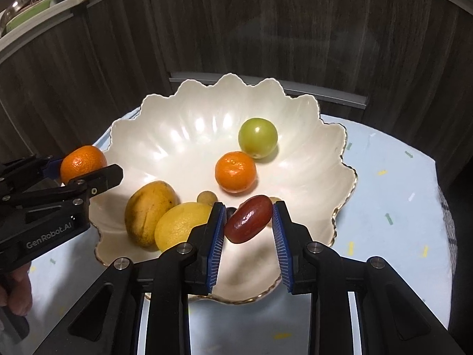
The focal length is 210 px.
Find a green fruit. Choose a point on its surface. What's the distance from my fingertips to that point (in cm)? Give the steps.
Where the fingertips would meet: pixel (250, 211), depth ≈ 12.9 cm
Green fruit: pixel (257, 137), depth ≈ 23.8 cm
Forward = object depth − fingertip depth = 23.8 − 12.9 = 10.9 cm
Right of the fingertips ≈ 0.9 cm
Down from the fingertips ≈ -5.3 cm
Straight-line distance = √(forward² + right² + down²) = √(10.9² + 0.9² + (-5.3)²) = 12.2 cm
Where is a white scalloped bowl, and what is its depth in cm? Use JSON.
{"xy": [175, 142], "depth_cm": 28.9}
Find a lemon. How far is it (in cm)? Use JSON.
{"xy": [173, 229], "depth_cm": 15.4}
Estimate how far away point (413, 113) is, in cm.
42.3
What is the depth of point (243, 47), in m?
0.480
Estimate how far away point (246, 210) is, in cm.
11.3
